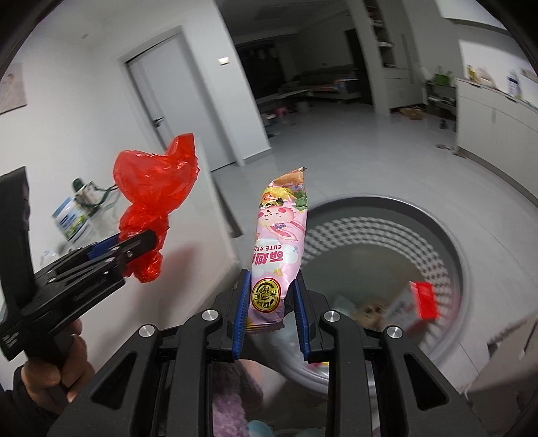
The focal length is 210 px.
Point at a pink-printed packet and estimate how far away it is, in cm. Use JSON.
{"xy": [277, 257], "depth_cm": 11.6}
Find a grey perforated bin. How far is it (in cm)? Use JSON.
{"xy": [365, 244], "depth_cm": 31.8}
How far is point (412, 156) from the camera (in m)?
1.585
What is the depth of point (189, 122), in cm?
218.2
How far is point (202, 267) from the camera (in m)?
0.240
